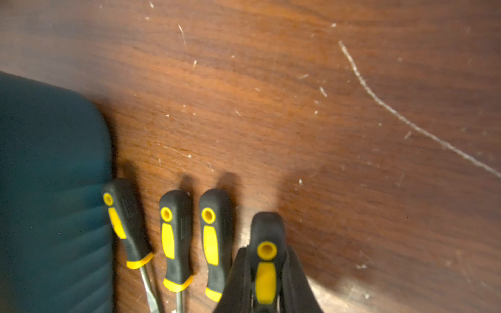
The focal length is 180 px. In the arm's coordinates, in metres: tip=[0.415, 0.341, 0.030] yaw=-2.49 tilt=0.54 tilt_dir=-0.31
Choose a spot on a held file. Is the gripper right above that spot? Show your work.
Held file: at (266, 232)
Going straight down, the gripper lands at: (265, 259)
Error right in the picture ≈ 0.007 m
Error up in the picture ≈ 0.024 m
Picture right, in the arm's axes = (cos(yaw), sin(yaw)) = (cos(-2.49), sin(-2.49)) = (-0.795, -0.606)
Picture up, in the arm's axes = (-sin(yaw), cos(yaw)) = (0.606, -0.795)
Move = error right × picture right + error up × picture up = 0.007 × (-0.795, -0.606) + 0.024 × (0.606, -0.795) = (0.009, -0.023) m
Goal = tip + move = (0.415, 0.341) + (0.009, -0.023) = (0.424, 0.318) m
Length of the move = √(0.009² + (-0.023)²) = 0.025 m
Lined up (within 0.02 m)? 0.025 ≥ 0.02, so no
